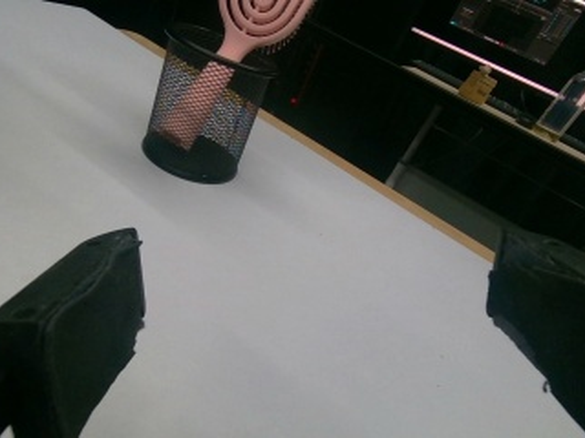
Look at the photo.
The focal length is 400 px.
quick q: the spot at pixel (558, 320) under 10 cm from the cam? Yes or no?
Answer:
Yes
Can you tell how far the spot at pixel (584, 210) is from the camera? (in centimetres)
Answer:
The depth is 150.1 cm.
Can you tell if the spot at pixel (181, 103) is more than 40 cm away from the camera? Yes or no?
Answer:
No
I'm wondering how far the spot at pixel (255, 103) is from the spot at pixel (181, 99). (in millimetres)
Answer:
It comes to 54 mm.
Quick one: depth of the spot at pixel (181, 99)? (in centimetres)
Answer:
Looks like 28.7 cm.
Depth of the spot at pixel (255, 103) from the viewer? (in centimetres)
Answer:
Close to 30.4 cm.
